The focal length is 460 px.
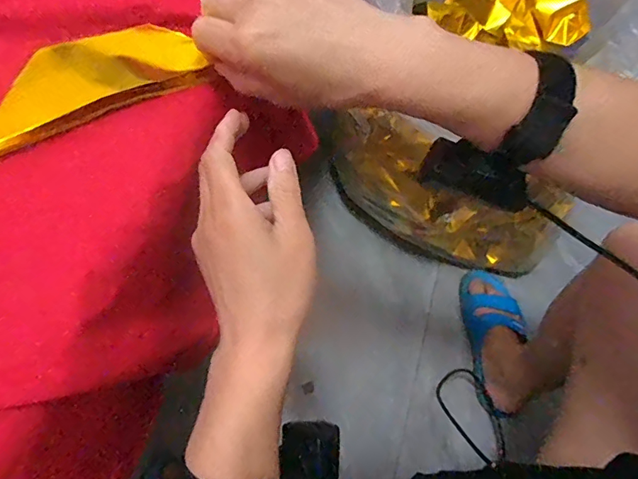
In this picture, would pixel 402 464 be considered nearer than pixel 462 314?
Yes

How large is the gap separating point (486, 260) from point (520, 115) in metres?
0.638

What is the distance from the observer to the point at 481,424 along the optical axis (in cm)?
75.7

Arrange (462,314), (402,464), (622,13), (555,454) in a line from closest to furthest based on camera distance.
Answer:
1. (555,454)
2. (622,13)
3. (402,464)
4. (462,314)

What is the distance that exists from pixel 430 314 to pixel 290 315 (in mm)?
640

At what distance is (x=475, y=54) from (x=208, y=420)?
0.838ft

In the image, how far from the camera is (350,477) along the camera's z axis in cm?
73.0

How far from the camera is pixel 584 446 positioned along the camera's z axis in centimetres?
43.1

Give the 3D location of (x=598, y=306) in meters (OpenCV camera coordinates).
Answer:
(0.267, 0.063, 0.469)

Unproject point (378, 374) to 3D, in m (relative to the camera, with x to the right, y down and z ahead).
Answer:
(0.098, 0.226, 0.805)

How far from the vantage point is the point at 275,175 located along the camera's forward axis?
268mm

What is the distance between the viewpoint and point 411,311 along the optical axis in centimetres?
85.3

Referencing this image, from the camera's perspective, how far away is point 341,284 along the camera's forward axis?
33.12 inches

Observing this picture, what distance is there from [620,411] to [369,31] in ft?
1.262

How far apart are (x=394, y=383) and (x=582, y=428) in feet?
1.264

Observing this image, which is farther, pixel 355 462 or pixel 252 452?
pixel 355 462

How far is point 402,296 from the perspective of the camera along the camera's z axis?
33.86 inches

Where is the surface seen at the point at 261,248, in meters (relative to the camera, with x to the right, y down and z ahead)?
(-0.033, 0.005, 0.256)

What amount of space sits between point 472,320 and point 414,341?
0.105 meters

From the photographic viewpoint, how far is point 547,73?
10.41 inches

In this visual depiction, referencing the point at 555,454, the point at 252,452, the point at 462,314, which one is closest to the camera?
the point at 252,452

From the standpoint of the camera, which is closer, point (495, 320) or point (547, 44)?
point (547, 44)

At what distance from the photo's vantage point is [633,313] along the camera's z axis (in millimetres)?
434
